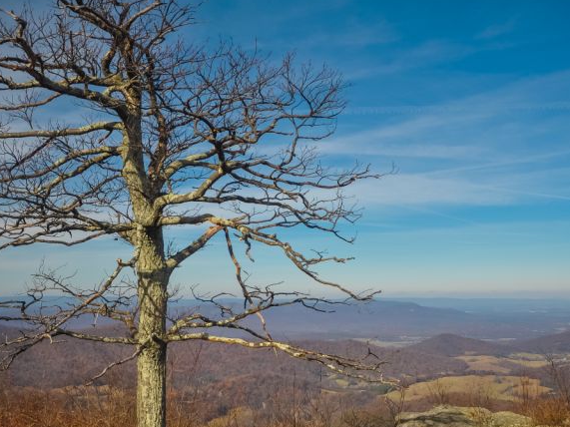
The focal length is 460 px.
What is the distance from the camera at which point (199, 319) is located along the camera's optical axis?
6.35m

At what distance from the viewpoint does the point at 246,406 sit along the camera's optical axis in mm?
15610

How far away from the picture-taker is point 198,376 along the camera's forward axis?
1253cm

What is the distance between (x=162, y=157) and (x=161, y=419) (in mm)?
3626

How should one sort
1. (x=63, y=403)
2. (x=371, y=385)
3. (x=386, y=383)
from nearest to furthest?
(x=386, y=383), (x=371, y=385), (x=63, y=403)

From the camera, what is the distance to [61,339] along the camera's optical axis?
24.7 ft

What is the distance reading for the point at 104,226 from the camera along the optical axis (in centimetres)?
660

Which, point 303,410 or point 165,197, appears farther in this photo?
point 303,410

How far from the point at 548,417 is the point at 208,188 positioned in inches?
279

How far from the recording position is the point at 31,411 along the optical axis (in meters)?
11.9

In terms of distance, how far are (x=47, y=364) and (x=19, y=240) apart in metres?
35.6

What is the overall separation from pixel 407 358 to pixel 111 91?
69.0 m

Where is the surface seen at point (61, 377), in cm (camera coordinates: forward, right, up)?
(2667, -1286, -939)

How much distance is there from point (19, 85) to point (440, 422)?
329 inches

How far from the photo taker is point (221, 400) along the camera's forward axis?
2178cm

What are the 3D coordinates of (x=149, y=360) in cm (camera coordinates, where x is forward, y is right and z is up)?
(639, -187, -201)

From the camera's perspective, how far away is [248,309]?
6.07 m

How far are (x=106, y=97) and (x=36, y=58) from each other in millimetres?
1174

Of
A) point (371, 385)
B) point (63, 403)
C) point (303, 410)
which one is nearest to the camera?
point (371, 385)

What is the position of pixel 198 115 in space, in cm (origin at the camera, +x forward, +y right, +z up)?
(565, -108, 122)

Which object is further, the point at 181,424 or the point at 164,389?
the point at 181,424

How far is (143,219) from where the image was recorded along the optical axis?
21.6 ft

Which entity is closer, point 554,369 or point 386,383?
point 386,383
